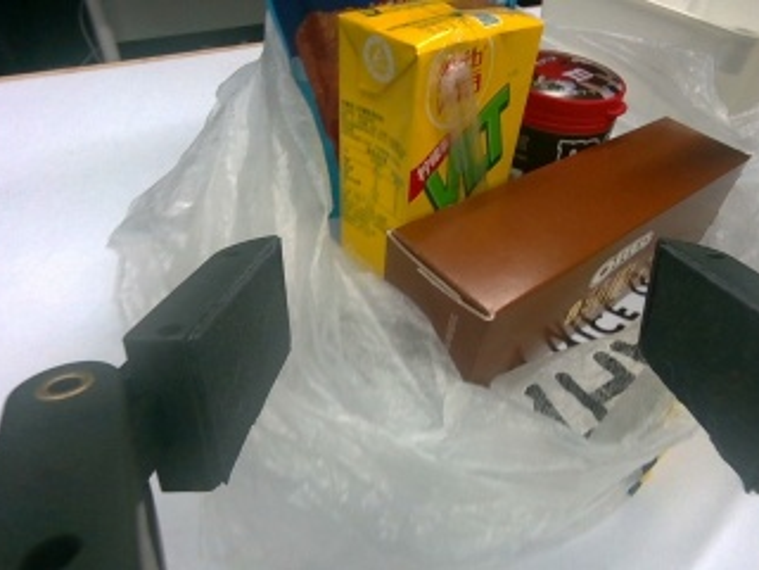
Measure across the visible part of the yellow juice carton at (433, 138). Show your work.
Actual span ~ 7.4 cm
Edge pixels: (340, 138), (515, 138)
Span in pixels = 515 - 340 = 175 px
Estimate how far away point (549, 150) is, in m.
0.24
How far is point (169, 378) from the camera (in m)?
0.07
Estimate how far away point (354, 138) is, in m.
0.20
